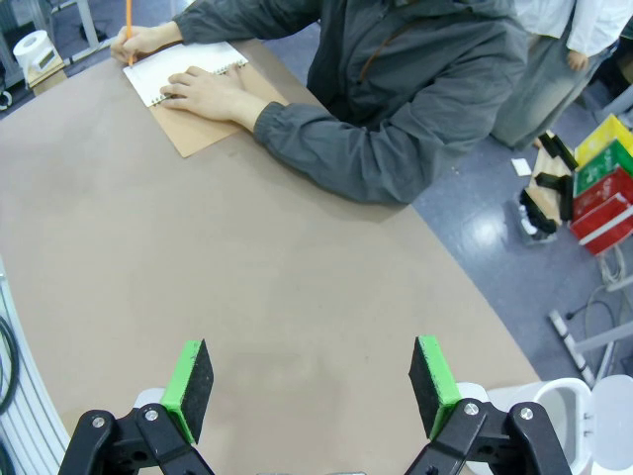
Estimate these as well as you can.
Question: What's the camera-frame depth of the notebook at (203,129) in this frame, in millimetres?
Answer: Roughly 540 millimetres

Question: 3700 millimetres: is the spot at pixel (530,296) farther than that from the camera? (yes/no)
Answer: No

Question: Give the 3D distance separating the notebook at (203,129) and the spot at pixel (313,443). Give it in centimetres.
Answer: Roughly 48.7 centimetres

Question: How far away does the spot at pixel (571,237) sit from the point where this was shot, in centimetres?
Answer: Roughly 180.7 centimetres

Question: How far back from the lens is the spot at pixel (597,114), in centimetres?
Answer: Roughly 248.0 centimetres

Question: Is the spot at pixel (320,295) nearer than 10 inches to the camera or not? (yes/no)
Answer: No

